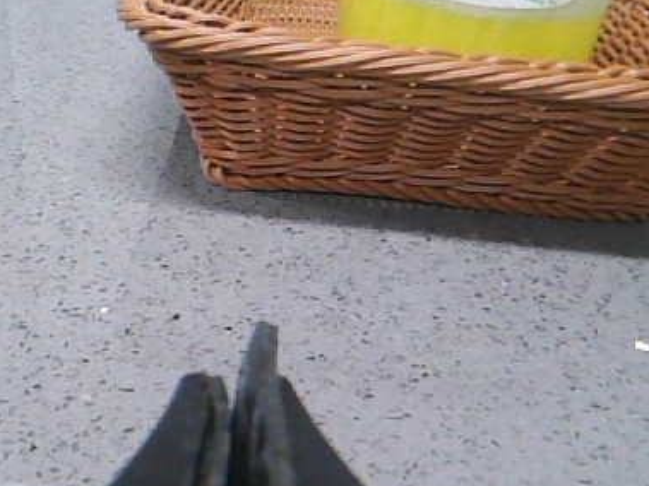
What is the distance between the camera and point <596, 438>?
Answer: About 22.1 centimeters.
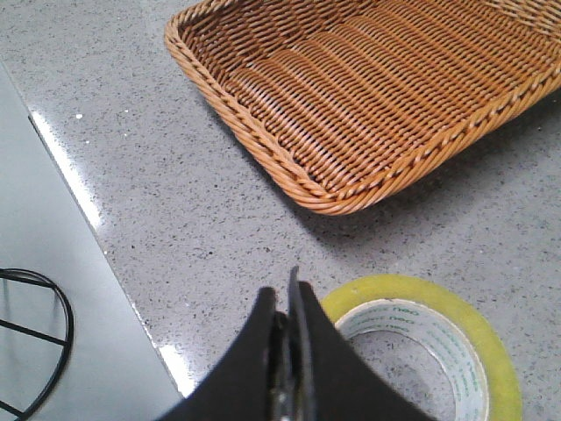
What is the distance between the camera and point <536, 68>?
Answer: About 38.0 centimeters.
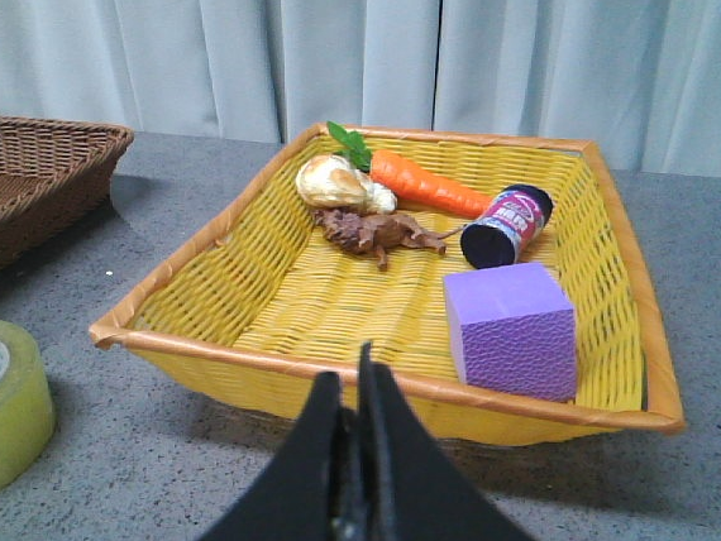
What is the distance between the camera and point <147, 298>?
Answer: About 36.4 centimeters.
